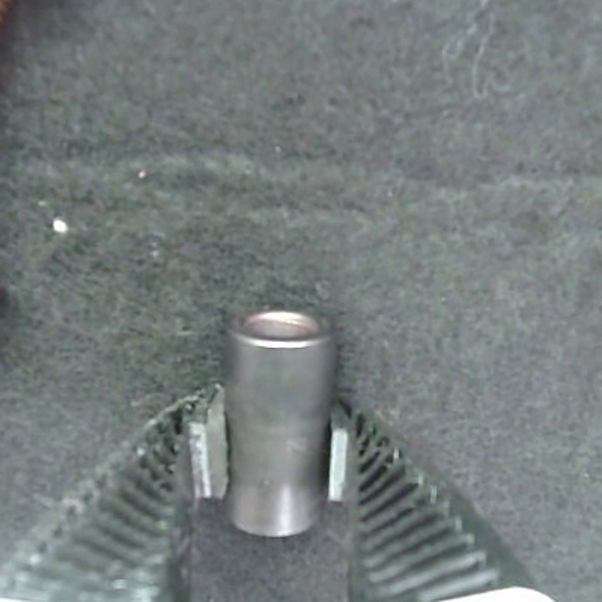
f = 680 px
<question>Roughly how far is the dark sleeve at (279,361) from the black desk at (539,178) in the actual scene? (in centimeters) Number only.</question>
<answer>4.9</answer>
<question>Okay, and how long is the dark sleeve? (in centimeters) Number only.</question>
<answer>3.8</answer>
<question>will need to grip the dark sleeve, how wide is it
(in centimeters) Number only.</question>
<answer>1.6</answer>
